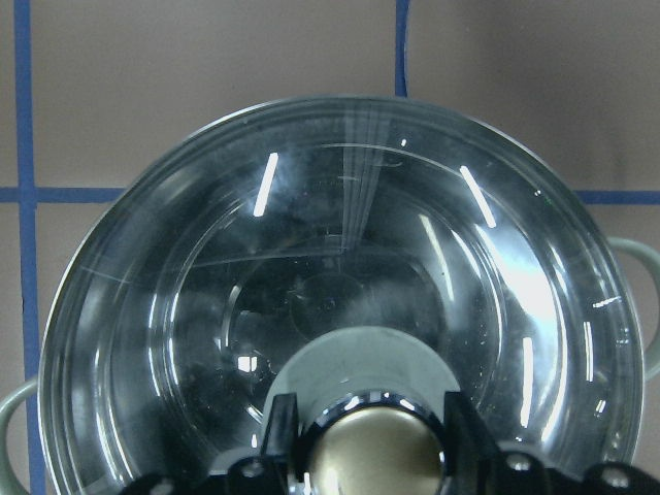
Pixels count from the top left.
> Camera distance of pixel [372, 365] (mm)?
approx. 165 mm
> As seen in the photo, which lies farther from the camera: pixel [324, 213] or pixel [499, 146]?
pixel [324, 213]
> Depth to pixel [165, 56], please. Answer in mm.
approx. 310 mm
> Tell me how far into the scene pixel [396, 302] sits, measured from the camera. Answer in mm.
approx. 275 mm
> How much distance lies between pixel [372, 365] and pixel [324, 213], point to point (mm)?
approx. 109 mm
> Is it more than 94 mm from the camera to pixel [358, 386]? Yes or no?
yes
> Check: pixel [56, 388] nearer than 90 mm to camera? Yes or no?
no
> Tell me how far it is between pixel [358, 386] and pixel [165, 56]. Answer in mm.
approx. 259 mm
